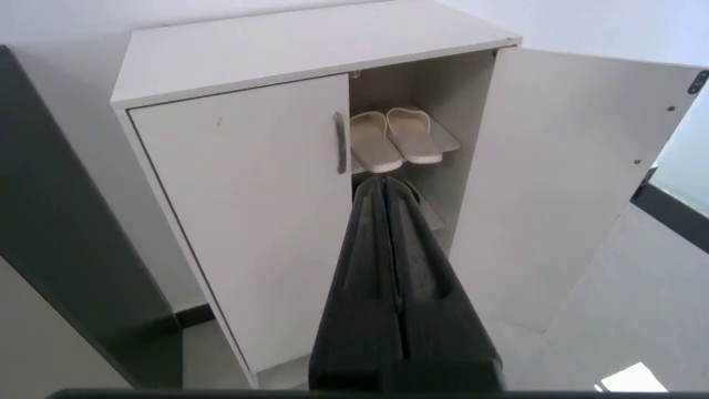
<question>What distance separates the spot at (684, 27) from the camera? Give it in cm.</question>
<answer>105</answer>
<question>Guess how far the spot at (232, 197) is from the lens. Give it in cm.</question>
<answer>51</answer>
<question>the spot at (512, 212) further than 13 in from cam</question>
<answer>Yep</answer>
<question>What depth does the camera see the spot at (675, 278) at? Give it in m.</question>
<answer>1.24</answer>
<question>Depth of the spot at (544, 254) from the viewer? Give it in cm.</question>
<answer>72</answer>
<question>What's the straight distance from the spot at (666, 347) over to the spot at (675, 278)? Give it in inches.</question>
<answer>11</answer>
